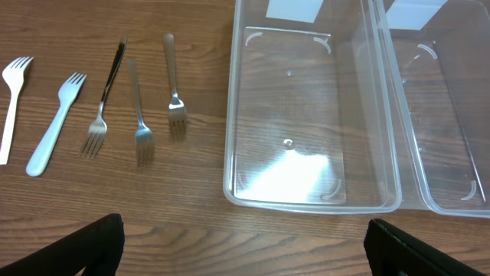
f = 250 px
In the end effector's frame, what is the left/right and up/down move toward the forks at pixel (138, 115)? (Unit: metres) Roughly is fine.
left by 0.16, down by 0.06
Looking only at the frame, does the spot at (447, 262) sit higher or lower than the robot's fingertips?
lower
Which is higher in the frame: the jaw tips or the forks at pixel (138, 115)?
the forks at pixel (138, 115)
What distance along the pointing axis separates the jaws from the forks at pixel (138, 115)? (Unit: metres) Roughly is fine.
0.27
